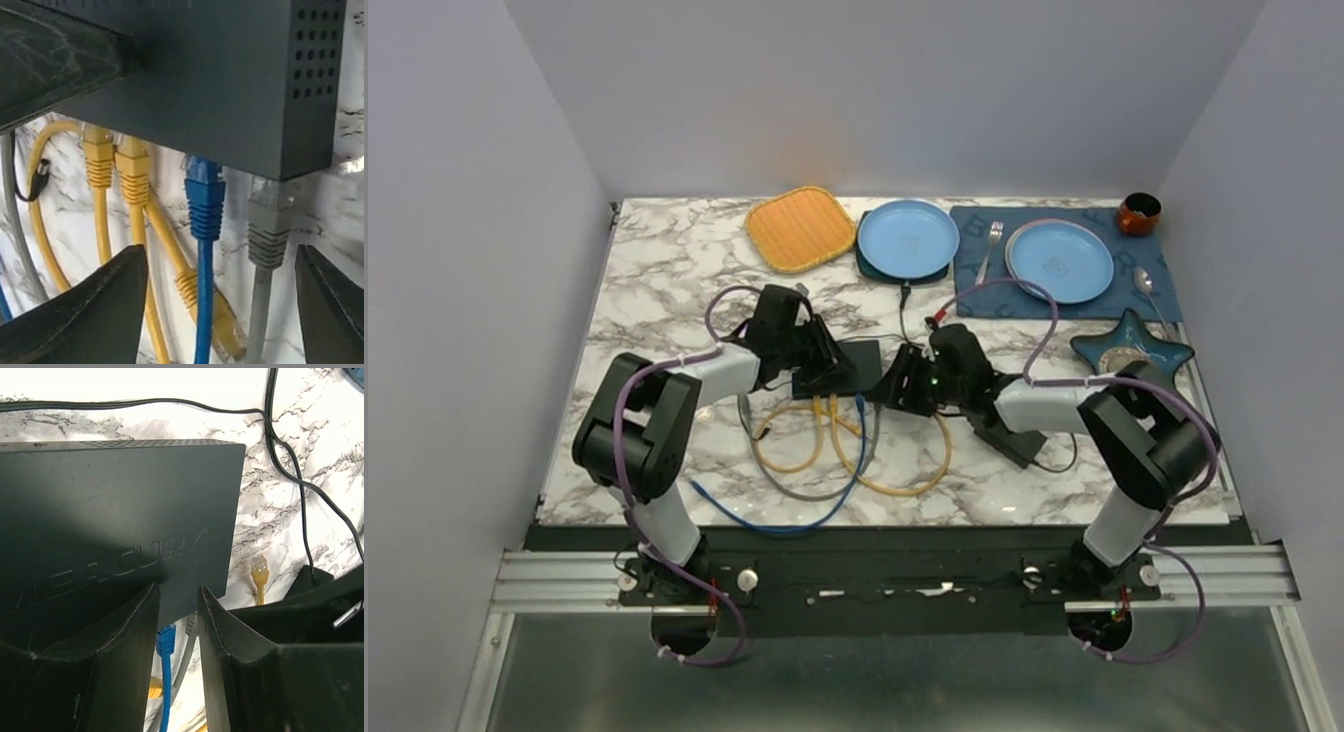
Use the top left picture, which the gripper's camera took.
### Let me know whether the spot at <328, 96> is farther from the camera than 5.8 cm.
yes

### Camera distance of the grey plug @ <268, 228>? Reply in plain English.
15.0 cm from the camera.

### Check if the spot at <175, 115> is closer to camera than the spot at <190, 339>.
yes

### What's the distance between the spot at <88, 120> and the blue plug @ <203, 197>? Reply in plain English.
6.4 cm or so.

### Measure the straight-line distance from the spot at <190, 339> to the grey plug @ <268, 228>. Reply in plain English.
Roughly 9.9 cm in a straight line.

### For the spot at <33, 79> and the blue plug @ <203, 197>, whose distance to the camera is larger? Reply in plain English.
the blue plug @ <203, 197>

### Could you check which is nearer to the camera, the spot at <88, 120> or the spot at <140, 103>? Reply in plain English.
the spot at <140, 103>

